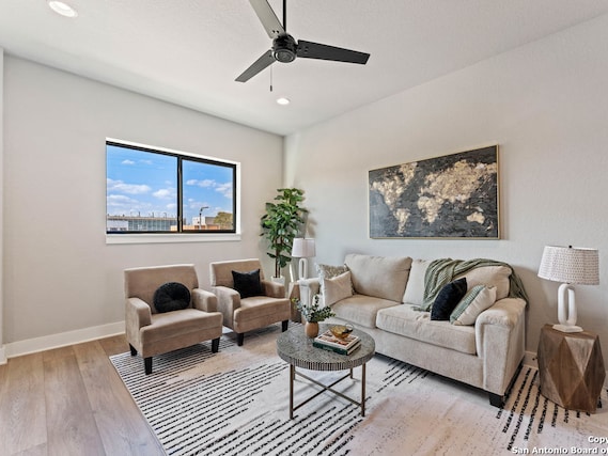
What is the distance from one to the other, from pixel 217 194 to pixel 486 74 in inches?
155

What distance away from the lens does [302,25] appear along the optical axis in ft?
8.20

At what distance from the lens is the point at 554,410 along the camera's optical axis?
1974mm

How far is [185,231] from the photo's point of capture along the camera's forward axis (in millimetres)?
4451

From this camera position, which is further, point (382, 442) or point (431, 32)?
point (431, 32)

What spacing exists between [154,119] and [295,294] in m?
2.99

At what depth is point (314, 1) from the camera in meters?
2.24

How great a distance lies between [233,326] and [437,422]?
2127mm

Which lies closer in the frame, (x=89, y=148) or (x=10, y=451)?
(x=10, y=451)

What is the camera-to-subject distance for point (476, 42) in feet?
8.68

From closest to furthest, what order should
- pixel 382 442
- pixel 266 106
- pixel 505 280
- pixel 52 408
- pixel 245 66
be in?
pixel 382 442, pixel 52 408, pixel 505 280, pixel 245 66, pixel 266 106

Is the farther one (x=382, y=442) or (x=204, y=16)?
(x=204, y=16)

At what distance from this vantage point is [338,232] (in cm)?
446

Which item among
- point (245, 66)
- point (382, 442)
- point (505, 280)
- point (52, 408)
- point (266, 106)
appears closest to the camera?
point (382, 442)

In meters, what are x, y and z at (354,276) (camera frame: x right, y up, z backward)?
(0.62, -0.59, -3.58)

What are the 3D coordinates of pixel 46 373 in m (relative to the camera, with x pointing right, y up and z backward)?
(-2.28, -1.29, -2.75)

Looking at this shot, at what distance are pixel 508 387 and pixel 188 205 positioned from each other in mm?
4329

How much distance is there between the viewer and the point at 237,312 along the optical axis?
322 cm

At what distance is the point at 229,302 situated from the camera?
10.9ft

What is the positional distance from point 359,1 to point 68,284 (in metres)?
4.04

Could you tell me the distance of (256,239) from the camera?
5.15m

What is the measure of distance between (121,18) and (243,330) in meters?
3.04

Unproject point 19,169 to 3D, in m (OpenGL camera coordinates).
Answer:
(-2.91, 0.60, -3.19)
